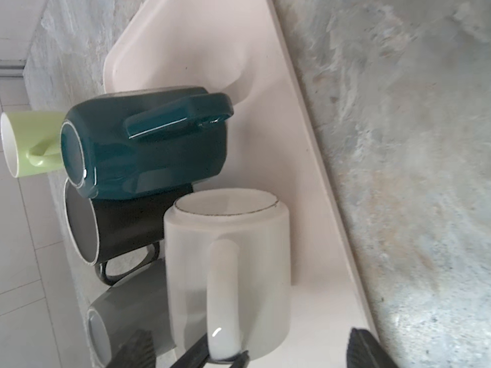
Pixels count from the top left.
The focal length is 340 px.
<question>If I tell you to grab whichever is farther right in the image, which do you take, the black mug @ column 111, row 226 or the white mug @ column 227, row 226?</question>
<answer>the white mug</answer>
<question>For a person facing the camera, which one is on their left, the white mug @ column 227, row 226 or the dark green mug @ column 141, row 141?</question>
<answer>the white mug</answer>
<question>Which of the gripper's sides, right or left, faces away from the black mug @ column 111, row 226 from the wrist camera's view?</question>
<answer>right</answer>
